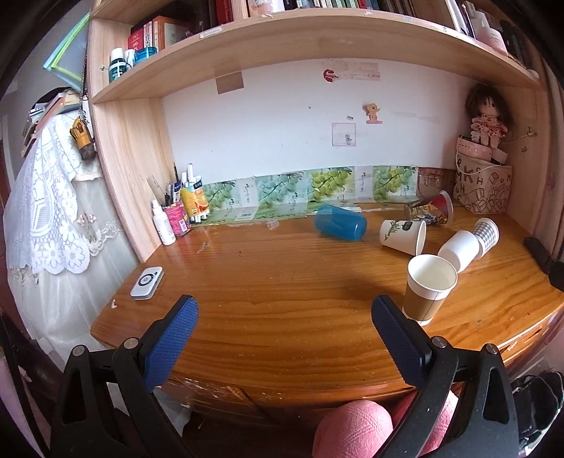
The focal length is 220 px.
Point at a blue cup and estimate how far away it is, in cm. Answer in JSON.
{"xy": [347, 224], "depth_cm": 42.9}
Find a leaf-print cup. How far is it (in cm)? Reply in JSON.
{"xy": [404, 236], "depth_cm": 35.5}
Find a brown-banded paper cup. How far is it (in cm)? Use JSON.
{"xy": [431, 277], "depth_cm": 24.6}
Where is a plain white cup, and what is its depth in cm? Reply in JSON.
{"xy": [461, 248], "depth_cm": 28.3}
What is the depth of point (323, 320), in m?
0.29
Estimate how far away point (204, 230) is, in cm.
60.9
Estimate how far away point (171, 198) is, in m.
0.55
